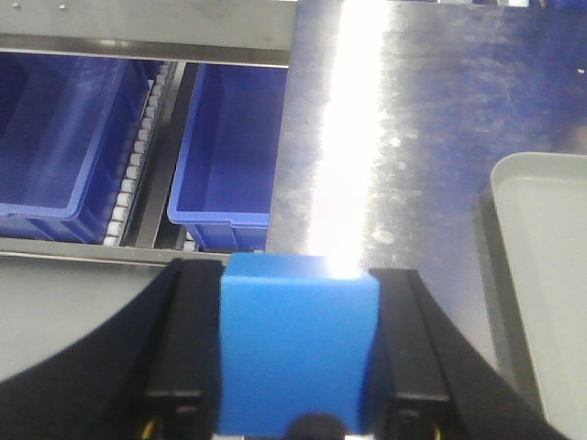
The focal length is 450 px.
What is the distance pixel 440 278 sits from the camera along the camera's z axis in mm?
278

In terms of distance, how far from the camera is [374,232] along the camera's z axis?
29.8cm

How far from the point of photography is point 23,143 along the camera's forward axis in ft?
3.481

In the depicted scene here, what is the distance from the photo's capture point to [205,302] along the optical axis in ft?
0.328

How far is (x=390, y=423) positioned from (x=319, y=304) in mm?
24

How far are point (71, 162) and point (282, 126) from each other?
32.21 inches

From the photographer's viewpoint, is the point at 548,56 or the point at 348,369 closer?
the point at 348,369

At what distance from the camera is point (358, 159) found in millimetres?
339

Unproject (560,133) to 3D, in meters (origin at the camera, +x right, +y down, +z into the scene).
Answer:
(0.210, -0.051, 0.357)

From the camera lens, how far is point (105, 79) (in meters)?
1.194

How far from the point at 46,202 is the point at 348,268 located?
999 millimetres

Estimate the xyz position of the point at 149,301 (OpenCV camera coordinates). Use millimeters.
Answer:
(-29, 21, 96)

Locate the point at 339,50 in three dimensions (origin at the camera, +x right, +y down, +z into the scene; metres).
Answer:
(0.048, -0.136, 0.422)

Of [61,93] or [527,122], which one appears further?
[61,93]

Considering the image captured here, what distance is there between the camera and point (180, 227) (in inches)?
39.44

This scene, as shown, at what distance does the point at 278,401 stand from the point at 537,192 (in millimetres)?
283

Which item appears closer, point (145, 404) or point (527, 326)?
point (145, 404)

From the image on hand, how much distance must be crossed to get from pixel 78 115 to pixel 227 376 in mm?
1165

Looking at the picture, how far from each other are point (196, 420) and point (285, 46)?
20.29 inches

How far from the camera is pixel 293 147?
1.137ft

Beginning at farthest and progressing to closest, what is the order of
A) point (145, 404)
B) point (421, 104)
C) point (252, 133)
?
point (252, 133) > point (421, 104) > point (145, 404)

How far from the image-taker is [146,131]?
43.59 inches

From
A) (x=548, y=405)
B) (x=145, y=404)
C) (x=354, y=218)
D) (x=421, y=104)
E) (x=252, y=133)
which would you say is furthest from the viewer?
(x=252, y=133)
